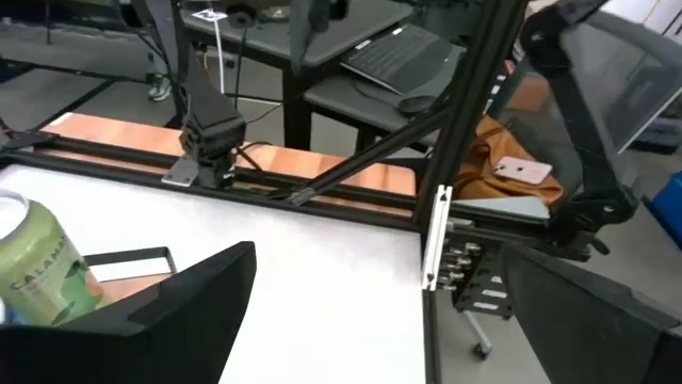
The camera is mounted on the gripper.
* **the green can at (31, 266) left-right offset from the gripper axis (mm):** left: 182
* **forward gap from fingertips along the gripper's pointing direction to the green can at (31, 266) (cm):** 6.5
